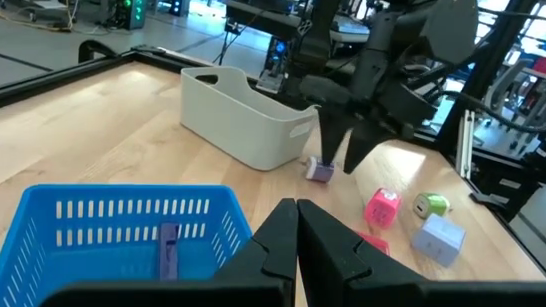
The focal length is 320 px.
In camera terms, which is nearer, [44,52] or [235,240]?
[235,240]

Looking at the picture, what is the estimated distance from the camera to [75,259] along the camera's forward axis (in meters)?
0.247

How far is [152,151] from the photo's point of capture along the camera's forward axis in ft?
1.371

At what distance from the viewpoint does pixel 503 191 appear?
76.2cm

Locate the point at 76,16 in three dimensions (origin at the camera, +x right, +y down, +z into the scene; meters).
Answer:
(-2.501, -1.745, 4.020)

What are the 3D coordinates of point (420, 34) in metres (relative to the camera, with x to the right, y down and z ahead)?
(0.147, -0.119, 0.325)

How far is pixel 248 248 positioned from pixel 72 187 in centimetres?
21.7

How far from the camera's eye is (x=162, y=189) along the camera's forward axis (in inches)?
10.39

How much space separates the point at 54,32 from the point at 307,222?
4503 millimetres

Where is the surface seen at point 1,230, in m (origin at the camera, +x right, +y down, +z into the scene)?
(-0.221, 0.063, 0.255)

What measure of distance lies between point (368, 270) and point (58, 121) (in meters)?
0.473

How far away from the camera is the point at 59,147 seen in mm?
372

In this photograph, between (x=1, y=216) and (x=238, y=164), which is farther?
(x=238, y=164)

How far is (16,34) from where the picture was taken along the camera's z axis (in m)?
3.182

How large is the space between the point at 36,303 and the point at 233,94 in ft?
1.451

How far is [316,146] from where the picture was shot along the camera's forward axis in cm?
58.2

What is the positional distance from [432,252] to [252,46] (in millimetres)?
4252

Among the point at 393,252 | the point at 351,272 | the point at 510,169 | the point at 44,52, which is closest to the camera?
the point at 351,272

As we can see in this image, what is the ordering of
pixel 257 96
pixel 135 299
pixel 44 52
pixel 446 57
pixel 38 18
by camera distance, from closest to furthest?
pixel 135 299 → pixel 446 57 → pixel 257 96 → pixel 44 52 → pixel 38 18

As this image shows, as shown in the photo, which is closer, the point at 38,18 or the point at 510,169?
the point at 510,169

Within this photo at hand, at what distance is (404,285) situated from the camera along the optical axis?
40mm

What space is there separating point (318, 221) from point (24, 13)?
187.11 inches

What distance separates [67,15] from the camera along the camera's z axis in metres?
3.693
